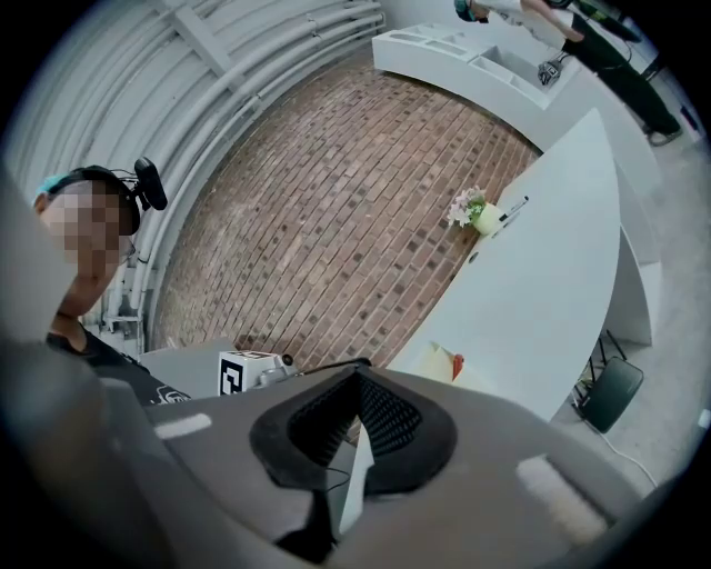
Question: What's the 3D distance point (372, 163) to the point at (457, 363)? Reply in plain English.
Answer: It's about 905 mm.

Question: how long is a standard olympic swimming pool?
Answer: 50 metres

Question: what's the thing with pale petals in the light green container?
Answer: A small potted flower plant

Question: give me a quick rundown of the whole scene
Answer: It's a fisheye view of a room with a brick-patterned surface, white tables and white pipes along a ribbed wall. One person with a head-mounted device is at the left, and another is partly visible at the top right. A dark gripper with textured pads fills the bottom of the view.

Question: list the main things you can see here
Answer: Two people, white tables, potted flowers, a chair, a brick-patterned surface, a gripper

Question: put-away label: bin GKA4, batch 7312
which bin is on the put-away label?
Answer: The label says bin GKA4.

